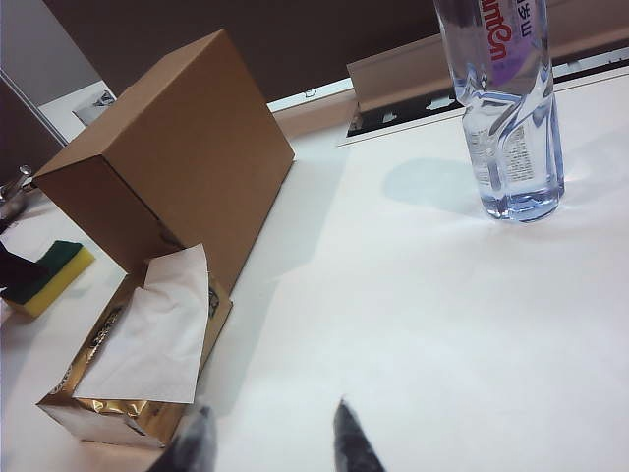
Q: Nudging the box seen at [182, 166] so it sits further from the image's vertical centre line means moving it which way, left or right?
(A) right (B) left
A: (B) left
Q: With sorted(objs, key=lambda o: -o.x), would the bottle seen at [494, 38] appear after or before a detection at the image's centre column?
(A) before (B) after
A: (A) before
